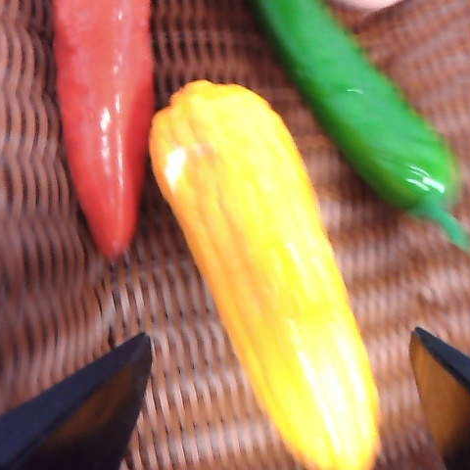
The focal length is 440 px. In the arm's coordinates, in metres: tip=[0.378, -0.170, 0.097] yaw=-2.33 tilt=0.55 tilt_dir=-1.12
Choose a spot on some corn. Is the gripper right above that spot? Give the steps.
Corn: pixel (266, 295)
Where the gripper would land: (274, 338)
Offset right in the picture: about -0.002 m
Offset up in the picture: about 0.013 m
Picture right, in the arm's axes = (cos(yaw), sin(yaw)) = (cos(-2.33), sin(-2.33)) = (-0.688, -0.725)
Picture up, in the arm's axes = (-sin(yaw), cos(yaw)) = (0.725, -0.688)
Move = offset right * picture right + offset up * picture up = -0.002 * (-0.688, -0.725) + 0.013 * (0.725, -0.688) = (0.011, -0.007) m
Goal = tip + move = (0.378, -0.170) + (0.011, -0.007) = (0.389, -0.177) m
Length of the move = sqrt(0.011^2 + (-0.007)^2) = 0.013 m
Lined up (within 0.02 m)? 0.013 < 0.02, so yes
